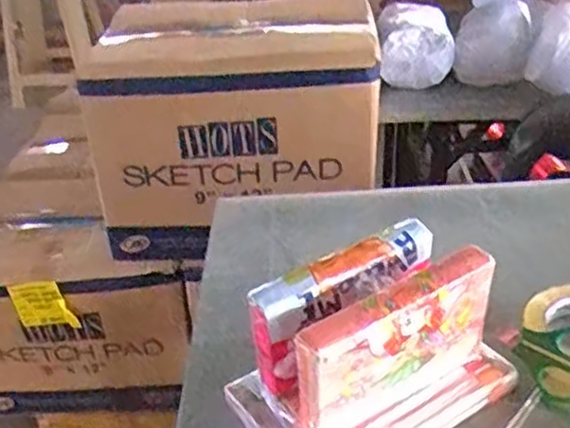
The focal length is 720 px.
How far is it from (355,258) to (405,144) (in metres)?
0.924

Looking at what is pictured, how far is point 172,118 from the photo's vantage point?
116.8 centimetres

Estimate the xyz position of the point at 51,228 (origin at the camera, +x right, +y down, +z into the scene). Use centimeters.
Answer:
(-48.1, 3.0, 147.0)

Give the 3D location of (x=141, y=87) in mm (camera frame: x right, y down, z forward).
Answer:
(-234, -206, 1162)

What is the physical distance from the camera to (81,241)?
1.397 m

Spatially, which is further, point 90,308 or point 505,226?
point 90,308

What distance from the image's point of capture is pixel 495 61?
137.6cm

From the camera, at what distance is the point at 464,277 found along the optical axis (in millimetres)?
491

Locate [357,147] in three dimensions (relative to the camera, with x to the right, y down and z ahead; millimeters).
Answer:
(122, -113, 1213)

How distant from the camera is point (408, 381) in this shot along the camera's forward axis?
51.0 cm

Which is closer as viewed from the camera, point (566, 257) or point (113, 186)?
point (566, 257)

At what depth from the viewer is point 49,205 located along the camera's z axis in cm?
169.3

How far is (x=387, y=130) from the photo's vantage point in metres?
1.353

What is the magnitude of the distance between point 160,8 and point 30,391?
857mm

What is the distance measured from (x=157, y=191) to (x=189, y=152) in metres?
0.116

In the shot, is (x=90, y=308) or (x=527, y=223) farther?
(x=90, y=308)

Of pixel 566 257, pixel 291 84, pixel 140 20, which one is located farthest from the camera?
pixel 140 20

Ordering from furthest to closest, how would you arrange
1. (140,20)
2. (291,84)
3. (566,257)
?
1. (140,20)
2. (291,84)
3. (566,257)

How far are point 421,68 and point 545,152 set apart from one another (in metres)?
0.280

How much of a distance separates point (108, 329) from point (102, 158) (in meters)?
0.352

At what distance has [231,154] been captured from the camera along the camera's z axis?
3.975 ft

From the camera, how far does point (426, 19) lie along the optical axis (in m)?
1.405

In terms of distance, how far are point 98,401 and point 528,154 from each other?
40.15 inches
